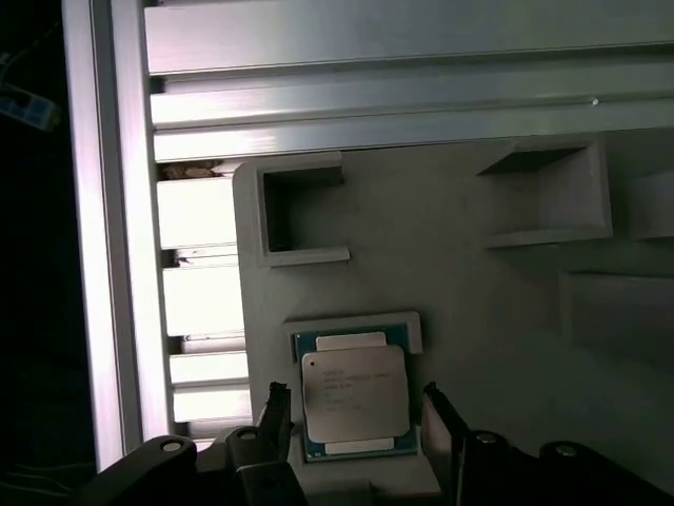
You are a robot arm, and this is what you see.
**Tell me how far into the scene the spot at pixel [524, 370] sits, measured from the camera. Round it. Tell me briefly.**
About 19 cm from the camera.

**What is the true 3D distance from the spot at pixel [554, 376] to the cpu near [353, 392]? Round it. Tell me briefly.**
Just about 9 cm.

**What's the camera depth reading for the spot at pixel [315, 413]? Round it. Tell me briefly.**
17 cm or so.

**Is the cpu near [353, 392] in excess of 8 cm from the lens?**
yes

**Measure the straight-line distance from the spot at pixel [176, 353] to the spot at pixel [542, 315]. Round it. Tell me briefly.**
About 17 cm, straight-line.

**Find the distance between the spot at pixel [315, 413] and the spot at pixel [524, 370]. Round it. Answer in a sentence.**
It comes to 10 cm.

